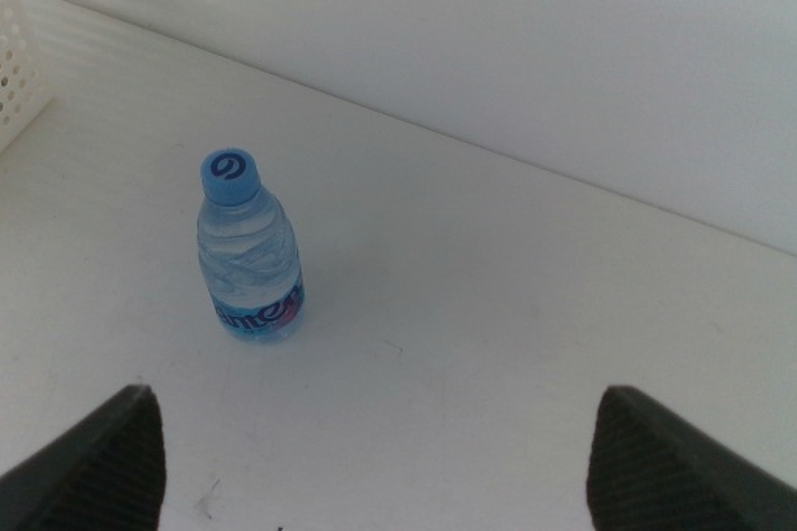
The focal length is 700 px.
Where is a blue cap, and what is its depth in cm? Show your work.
Position in the image: (230, 176)
Endpoints: (202, 184), (256, 170)
Size in pixels = sqrt((256 - 202)^2 + (184 - 170)^2) = 56 px
Real size: about 3.1 cm
Distance = focal length * real size / size in pixels = 700 * 3.1 / 56 = 38.8 cm
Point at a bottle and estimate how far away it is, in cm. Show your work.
Position in the image: (247, 244)
Endpoints: (199, 255), (294, 236)
Size in pixels = sqrt((294 - 199)^2 + (255 - 236)^2) = 97 px
Real size: about 6.1 cm
Distance = focal length * real size / size in pixels = 700 * 6.1 / 97 = 44.0 cm
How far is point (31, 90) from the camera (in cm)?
62.8
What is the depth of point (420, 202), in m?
0.58
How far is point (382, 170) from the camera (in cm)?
60.3
